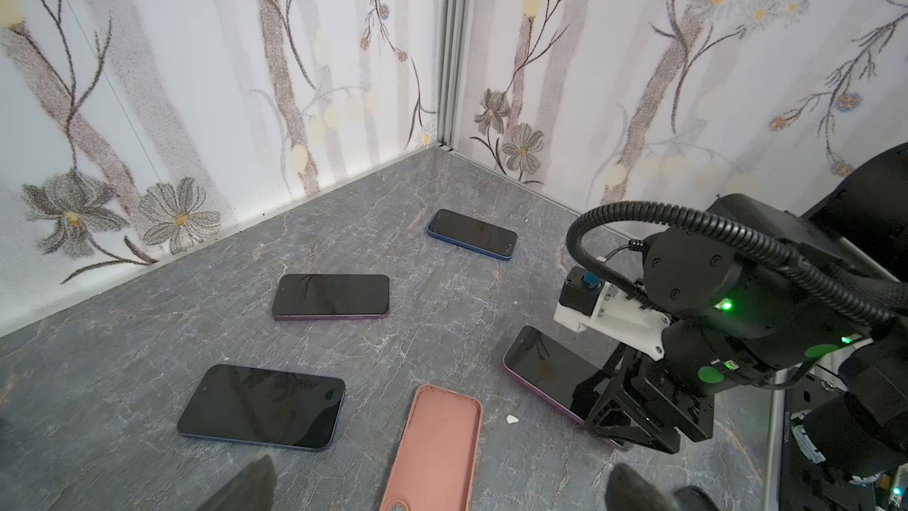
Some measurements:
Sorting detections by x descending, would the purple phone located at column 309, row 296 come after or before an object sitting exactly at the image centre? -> after
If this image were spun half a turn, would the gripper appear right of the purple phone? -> no
